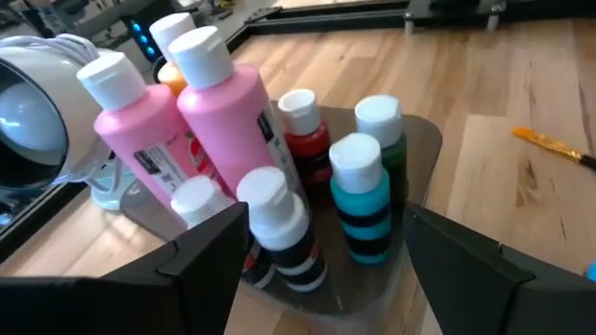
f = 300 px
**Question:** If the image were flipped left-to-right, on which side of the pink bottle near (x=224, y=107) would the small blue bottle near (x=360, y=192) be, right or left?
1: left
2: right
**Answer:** 1: left

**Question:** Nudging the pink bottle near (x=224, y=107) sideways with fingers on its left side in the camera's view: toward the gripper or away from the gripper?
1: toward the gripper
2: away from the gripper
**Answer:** 1: toward the gripper

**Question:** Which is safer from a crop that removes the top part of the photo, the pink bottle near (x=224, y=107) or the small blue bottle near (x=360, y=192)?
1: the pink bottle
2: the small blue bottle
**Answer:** 2: the small blue bottle

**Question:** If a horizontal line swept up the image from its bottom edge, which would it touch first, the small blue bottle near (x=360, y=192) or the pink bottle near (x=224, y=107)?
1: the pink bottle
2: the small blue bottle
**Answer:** 2: the small blue bottle

